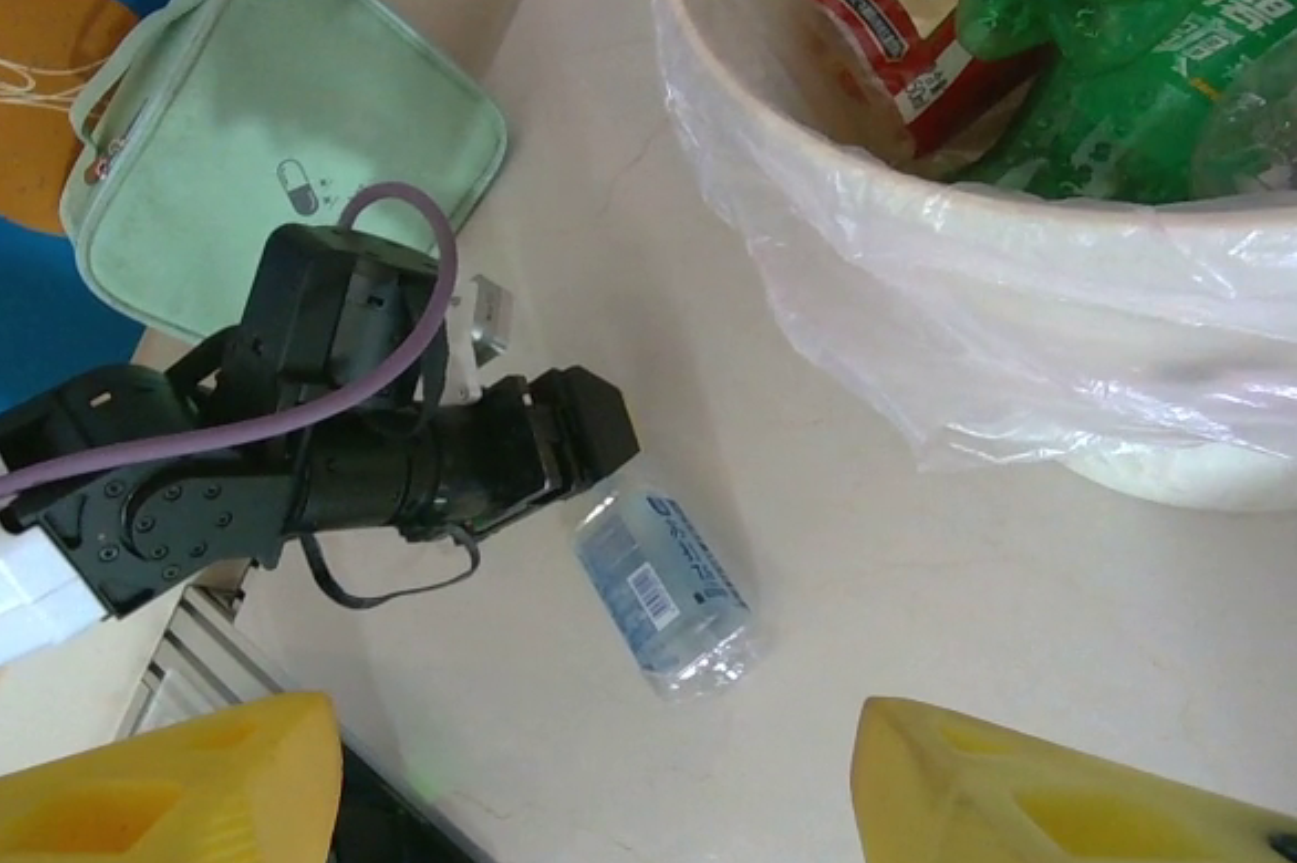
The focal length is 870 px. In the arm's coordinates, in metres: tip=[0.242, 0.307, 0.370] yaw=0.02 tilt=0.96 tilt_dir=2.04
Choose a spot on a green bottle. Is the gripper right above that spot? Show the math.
Green bottle: at (1112, 133)
Spot straight below the gripper: (1025, 756)
Gap right in the image ≈ 0.069 m
Gap up in the image ≈ 0.141 m
Image right, in the arm's axes = (cos(yaw), sin(yaw)) = (cos(0.02), sin(0.02)) = (1.000, 0.020)
Image up, in the arm's axes = (-sin(yaw), cos(yaw)) = (-0.020, 1.000)
Move = gap right × image right + gap up × image up = 0.069 × (1.000, 0.020) + 0.141 × (-0.020, 1.000) = (0.066, 0.142) m
Target = tip + move = (0.242, 0.307) + (0.066, 0.142) = (0.308, 0.449) m
Distance to move = √(0.066² + 0.142²) = 0.157 m
Lined up (within 0.02 m)? 0.157 ≥ 0.02, so no
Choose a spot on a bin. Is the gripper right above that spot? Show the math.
Bin: at (1112, 339)
Spot straight below the gripper: (1025, 756)
Gap right in the image ≈ 0.059 m
Gap up in the image ≈ 0.076 m
Image right, in the arm's axes = (cos(yaw), sin(yaw)) = (cos(0.02), sin(0.02)) = (1.000, 0.020)
Image up, in the arm's axes = (-sin(yaw), cos(yaw)) = (-0.020, 1.000)
Move = gap right × image right + gap up × image up = 0.059 × (1.000, 0.020) + 0.076 × (-0.020, 1.000) = (0.057, 0.077) m
Target = tip + move = (0.242, 0.307) + (0.057, 0.077) = (0.299, 0.384) m
Distance to move = √(0.057² + 0.077²) = 0.096 m
Lined up (within 0.02 m)? 0.096 ≥ 0.02, so no
